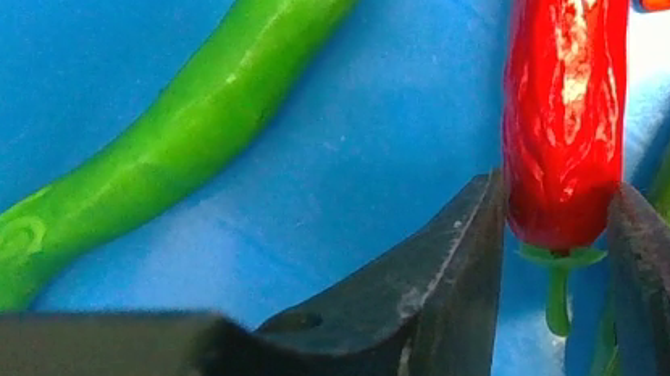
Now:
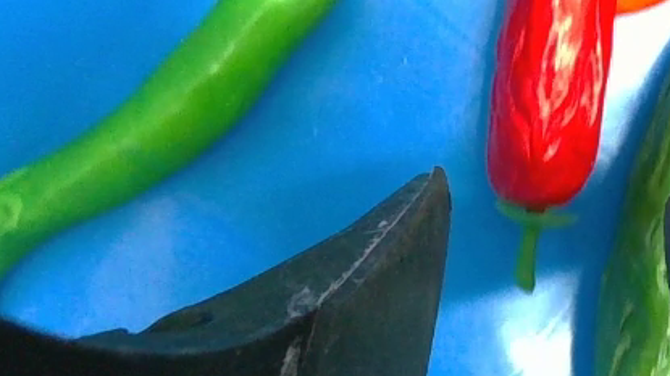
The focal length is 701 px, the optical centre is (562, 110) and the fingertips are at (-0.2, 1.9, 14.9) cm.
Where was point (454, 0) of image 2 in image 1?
out of view
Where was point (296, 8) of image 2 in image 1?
[314, 10]
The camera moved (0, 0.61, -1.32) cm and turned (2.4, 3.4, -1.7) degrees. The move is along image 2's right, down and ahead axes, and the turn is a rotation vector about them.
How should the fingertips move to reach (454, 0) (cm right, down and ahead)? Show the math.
Match in image 1: out of view, so can't triangulate
Depth: about 17.7 cm
Right of the camera = (x - centre x) * depth / focal length = (454 - 562) * 17.7 / 701 = -2.7 cm
Down from the camera = (y - centre y) * depth / focal length = (0 - 110) * 17.7 / 701 = -2.8 cm
Offset = (right, down, depth) - fingertips = (-2.7, -2.8, 17.7) - (-0.2, 1.9, 14.9) = (-2.5, -4.7, 2.8) cm
Would the fingertips close on that exact spot? no
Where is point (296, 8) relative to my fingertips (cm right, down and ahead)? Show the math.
Match in image 1: (314, 10)
Lens distortion: small
Corrected for the turn = (314, 10) rotated by (-2.4, -3.4, 1.7) degrees = (270, 30)
Parallax in x = 270 - 296 = -26 px
Pixels from centre = 270 - 562 = -292 px
Depth = (focal length * move right - pixels from centre * move ahead) / parallax = (701 * 0 - (-292) * (-1.32)) / (-26) = (0 - 385.44) / (-26) = -385.44 / (-26) = 14.8 cm
Right of the camera = (x - centre x) * depth / focal length = (296 - 562) * 14.8 / 701 = -5.6 cm
Down from the camera = (y - centre y) * depth / focal length = (8 - 110) * 14.8 / 701 = -2.2 cm
Offset = (right, down, depth) - fingertips = (-5.6, -2.2, 14.8) - (-0.2, 1.9, 14.9) = (-5.4, -4.1, -0.1) cm
Would the fingertips close on that exact spot? no
